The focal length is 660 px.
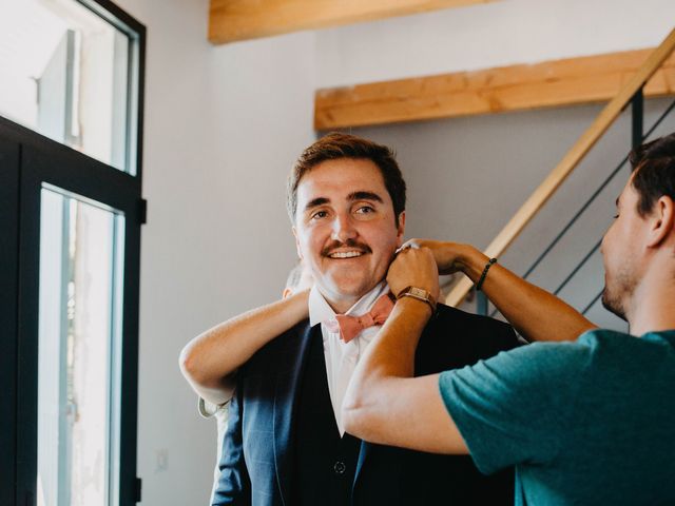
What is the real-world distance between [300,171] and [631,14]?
3.71m

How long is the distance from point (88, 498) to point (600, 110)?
387 centimetres

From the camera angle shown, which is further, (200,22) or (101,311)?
(200,22)

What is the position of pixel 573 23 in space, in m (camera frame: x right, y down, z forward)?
(1.60, -1.56, 4.50)

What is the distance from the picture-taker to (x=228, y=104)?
392 centimetres

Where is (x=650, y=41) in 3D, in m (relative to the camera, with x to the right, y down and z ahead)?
(2.01, -1.36, 4.25)

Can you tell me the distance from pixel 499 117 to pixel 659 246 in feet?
12.9

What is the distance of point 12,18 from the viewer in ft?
8.20

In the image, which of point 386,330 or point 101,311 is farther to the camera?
point 101,311

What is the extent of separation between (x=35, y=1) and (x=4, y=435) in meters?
1.67

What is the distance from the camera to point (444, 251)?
1595 mm

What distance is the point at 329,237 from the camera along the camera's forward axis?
1453 millimetres

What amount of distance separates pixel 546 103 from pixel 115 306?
10.0ft

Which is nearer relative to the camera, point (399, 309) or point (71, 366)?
point (399, 309)

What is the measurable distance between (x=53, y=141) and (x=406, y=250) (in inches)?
63.8

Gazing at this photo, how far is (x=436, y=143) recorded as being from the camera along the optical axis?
195 inches

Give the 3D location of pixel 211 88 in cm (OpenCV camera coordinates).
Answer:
(-71, -93, 373)

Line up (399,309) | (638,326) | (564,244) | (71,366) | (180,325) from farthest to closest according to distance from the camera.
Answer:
(564,244), (180,325), (71,366), (399,309), (638,326)

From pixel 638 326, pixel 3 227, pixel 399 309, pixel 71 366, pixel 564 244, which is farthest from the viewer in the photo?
pixel 564 244

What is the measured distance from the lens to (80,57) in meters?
2.92

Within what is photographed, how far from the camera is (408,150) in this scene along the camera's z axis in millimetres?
5035

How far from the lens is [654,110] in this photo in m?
4.35

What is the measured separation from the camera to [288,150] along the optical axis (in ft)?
15.7
